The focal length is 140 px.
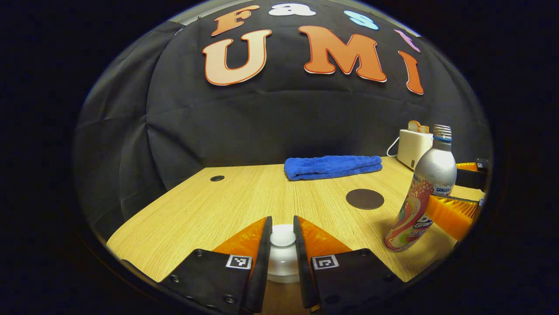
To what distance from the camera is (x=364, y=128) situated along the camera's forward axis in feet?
1.626

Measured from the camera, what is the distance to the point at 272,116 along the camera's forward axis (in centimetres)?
52.6

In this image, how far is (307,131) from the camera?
544 mm

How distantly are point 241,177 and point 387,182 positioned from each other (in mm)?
509

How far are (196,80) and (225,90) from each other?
178mm

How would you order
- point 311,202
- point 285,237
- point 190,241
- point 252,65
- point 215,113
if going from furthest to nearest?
point 215,113, point 252,65, point 311,202, point 190,241, point 285,237

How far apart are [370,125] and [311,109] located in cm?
26.5

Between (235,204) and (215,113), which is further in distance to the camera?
(215,113)

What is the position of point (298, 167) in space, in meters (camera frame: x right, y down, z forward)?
(0.066, 0.027, 0.487)

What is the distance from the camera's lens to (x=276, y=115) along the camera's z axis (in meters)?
0.524

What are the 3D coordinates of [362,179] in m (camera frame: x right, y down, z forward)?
(0.261, 0.068, 0.384)

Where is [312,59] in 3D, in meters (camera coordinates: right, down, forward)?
(0.123, -0.441, 0.395)

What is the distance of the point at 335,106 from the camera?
1.575 ft

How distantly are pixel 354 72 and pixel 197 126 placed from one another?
2.381 ft

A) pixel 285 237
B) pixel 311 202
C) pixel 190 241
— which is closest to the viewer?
pixel 285 237

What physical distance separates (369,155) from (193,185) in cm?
76.3

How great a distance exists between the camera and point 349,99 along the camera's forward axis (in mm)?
455

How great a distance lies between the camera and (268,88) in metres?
0.471

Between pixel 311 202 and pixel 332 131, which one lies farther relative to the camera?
pixel 332 131

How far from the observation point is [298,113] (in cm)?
51.4

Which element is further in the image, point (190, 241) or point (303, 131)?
point (303, 131)

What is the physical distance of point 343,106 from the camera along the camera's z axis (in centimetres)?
47.5

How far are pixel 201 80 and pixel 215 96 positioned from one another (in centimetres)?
12.7
